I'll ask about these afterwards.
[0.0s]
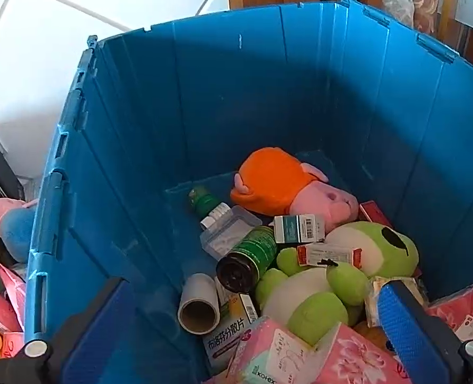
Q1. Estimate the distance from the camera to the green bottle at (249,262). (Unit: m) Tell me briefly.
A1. I'd say 0.383 meters.

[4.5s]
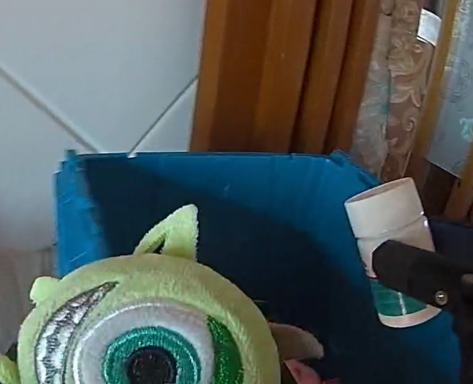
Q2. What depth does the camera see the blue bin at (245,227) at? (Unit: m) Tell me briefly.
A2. It's about 0.614 meters away.

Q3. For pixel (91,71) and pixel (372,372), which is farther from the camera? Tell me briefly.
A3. Pixel (91,71) is the more distant one.

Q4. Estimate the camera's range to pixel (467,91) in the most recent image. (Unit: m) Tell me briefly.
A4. Looks like 1.287 meters.

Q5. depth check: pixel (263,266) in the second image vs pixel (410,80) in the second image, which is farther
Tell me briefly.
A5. Pixel (410,80) in the second image sits farther back.

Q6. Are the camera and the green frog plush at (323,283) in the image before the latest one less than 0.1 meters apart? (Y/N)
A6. N.

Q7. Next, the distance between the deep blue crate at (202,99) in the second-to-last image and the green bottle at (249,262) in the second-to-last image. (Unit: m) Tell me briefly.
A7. That's roughly 0.265 meters.

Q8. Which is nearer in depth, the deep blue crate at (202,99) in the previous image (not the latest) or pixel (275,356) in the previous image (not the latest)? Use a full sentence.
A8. The nearer one is pixel (275,356) in the previous image (not the latest).

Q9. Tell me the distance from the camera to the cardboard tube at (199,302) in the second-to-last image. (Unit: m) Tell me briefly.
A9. Maybe 0.379 meters.

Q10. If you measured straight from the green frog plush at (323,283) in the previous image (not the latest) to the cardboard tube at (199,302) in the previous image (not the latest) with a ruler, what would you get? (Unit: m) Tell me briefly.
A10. Approximately 0.152 meters.

